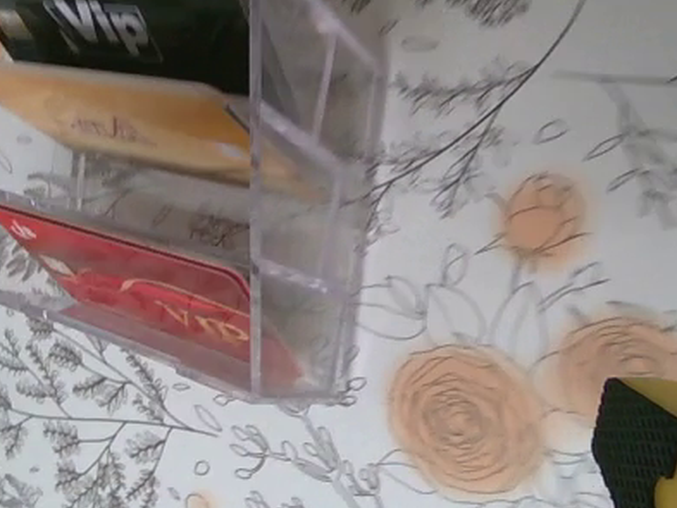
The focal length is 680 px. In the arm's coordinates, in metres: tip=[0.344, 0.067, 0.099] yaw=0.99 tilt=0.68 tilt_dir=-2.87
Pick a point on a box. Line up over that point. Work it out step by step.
Box: pixel (164, 209)
Spot straight below the gripper: (469, 291)
Error right in the image: about -0.097 m
Error up in the image: about 0.018 m
Image right, in the arm's axes = (cos(yaw), sin(yaw)) = (cos(0.99), sin(0.99)) = (0.549, 0.836)
Image up, in the arm's axes = (-sin(yaw), cos(yaw)) = (-0.836, 0.549)
Move = error right * image right + error up * image up = -0.097 * (0.549, 0.836) + 0.018 * (-0.836, 0.549) = (-0.068, -0.071) m
Goal = tip + move = (0.344, 0.067) + (-0.068, -0.071) = (0.276, -0.004) m
Length of the move = sqrt((-0.068)^2 + (-0.071)^2) = 0.098 m
Already lined up (within 0.02 m)? 0.098 >= 0.02, so no
